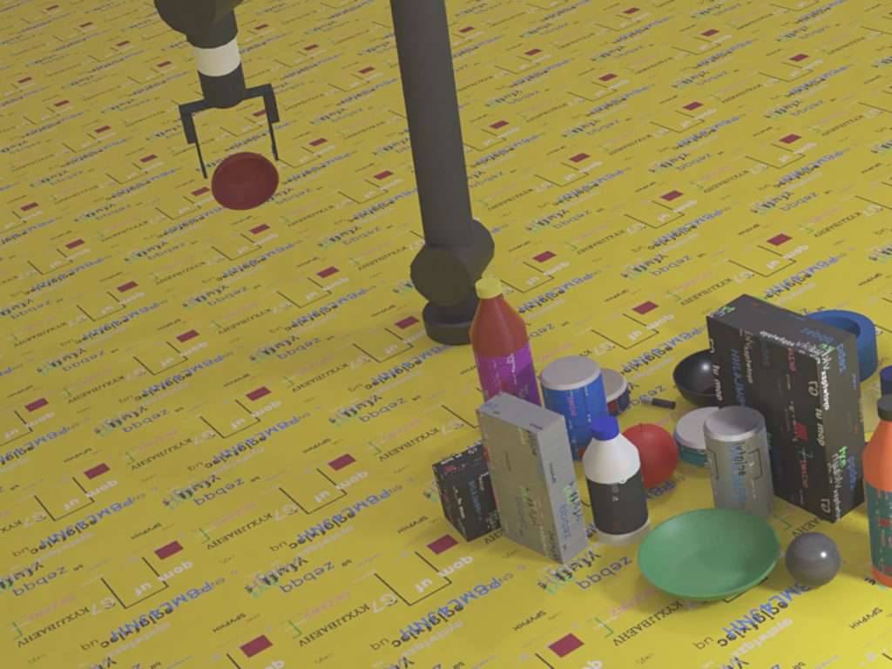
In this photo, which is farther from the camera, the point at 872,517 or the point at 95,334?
the point at 95,334

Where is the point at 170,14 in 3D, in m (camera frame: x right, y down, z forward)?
(-0.349, -0.405, 2.092)

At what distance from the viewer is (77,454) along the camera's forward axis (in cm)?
223.8

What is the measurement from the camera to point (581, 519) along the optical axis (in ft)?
5.970

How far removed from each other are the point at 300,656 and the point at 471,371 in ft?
1.869

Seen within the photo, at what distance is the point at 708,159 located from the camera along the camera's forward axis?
8.698 feet

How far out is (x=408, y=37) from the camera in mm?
2085

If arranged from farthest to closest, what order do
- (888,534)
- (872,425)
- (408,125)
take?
(408,125) → (872,425) → (888,534)

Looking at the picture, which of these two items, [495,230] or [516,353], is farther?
[495,230]

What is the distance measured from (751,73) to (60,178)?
130.6cm

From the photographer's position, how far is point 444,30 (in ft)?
6.876

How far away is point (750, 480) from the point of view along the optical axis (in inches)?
70.05

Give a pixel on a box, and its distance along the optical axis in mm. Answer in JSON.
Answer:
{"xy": [795, 399], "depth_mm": 1743}

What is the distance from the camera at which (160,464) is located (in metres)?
2.172

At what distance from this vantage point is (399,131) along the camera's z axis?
301.5 cm

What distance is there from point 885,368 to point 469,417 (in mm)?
523

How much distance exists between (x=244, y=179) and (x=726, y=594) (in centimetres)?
102.0

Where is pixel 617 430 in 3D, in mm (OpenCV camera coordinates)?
(185, 104, 1781)
